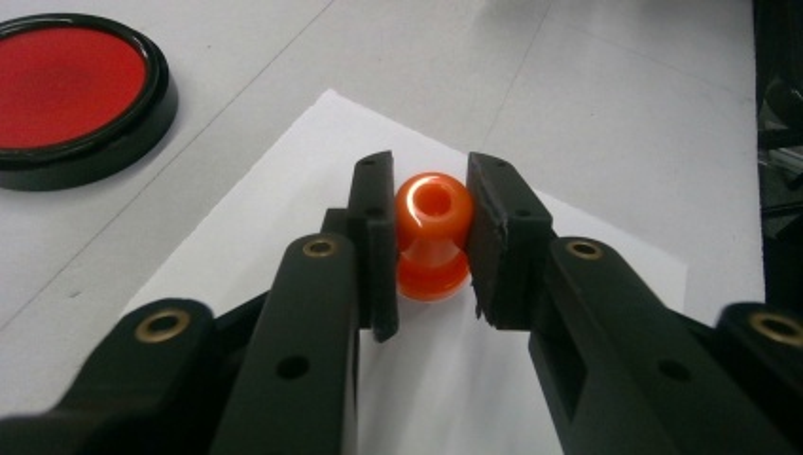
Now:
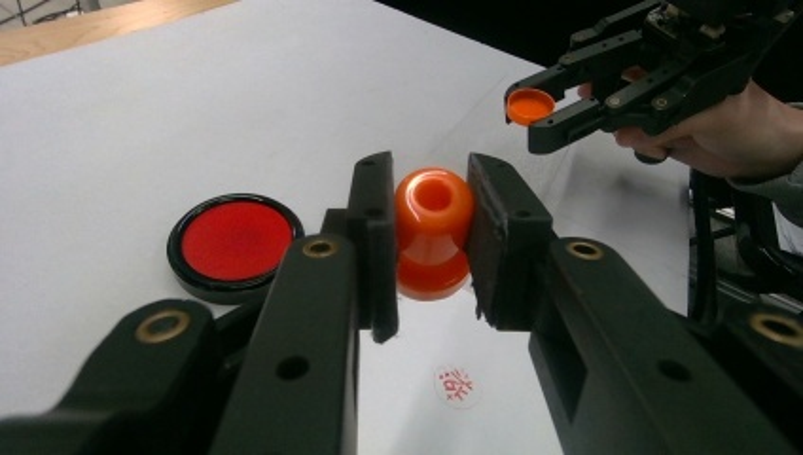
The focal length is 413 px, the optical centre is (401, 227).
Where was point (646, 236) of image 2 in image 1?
[695, 48]
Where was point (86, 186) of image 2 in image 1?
out of view
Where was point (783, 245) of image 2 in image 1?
out of view
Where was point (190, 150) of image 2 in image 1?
out of view
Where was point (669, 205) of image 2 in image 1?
[725, 6]
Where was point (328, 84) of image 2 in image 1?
out of view
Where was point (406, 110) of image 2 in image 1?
out of view
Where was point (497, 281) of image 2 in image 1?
on the gripper
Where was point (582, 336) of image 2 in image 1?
on the gripper
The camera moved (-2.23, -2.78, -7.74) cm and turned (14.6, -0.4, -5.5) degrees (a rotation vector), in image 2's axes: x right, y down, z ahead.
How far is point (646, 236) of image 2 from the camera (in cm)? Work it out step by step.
Match in image 1: (695, 48)
Lens distortion: small
Corrected for the turn = (695, 48) rotated by (-14.6, 0.4, 5.5) degrees = (690, 189)
Shift in y = 189 - 236 = -47 px
Pixels from centre = 189 - 227 = -38 px
Depth = (focal length · move down - pixels from centre · move ahead) / shift = (413 · (-2.78) - (-38) · (-7.74)) / (-47) = (-1148.14 - 294.12) / (-47) = -1442.26 / (-47) = 30.7 cm
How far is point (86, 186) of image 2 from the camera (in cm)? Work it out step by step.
Match in image 1: out of view, so can't triangulate
Depth by eye ≈ 23.8 cm
